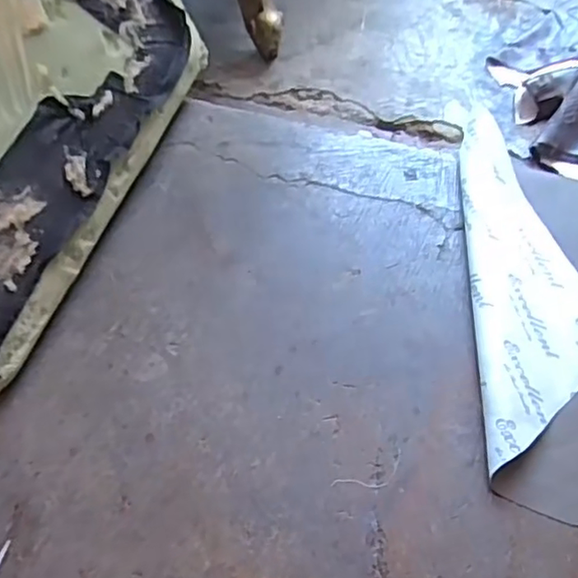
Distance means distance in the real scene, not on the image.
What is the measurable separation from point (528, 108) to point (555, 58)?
0.126 metres

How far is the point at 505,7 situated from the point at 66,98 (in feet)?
2.764

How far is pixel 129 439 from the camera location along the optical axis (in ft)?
2.200

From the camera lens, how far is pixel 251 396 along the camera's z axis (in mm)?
681

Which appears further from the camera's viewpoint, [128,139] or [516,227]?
[128,139]

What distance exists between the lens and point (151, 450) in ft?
2.160

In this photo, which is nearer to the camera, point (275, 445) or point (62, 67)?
point (275, 445)

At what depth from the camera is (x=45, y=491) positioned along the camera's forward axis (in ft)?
2.126

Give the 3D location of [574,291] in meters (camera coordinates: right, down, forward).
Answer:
(0.342, 0.005, 0.685)

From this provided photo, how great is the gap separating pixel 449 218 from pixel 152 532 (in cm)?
51.6

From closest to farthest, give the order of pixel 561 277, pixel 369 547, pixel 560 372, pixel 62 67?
1. pixel 369 547
2. pixel 560 372
3. pixel 561 277
4. pixel 62 67

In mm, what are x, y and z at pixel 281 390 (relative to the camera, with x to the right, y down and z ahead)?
(-6, 120, 681)

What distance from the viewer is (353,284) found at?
2.452ft

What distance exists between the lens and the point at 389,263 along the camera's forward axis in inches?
29.79

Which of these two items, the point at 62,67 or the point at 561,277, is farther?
the point at 62,67

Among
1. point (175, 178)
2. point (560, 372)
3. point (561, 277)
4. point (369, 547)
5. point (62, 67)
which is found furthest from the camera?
point (175, 178)

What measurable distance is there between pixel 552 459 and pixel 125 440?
46.9 cm

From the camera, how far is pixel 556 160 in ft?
3.191

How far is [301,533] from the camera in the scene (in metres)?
0.583

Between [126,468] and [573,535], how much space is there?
0.479 meters

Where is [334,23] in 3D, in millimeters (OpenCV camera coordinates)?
(99, -457, 1223)

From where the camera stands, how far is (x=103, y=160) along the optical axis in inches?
31.41

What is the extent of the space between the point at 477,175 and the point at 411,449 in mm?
365
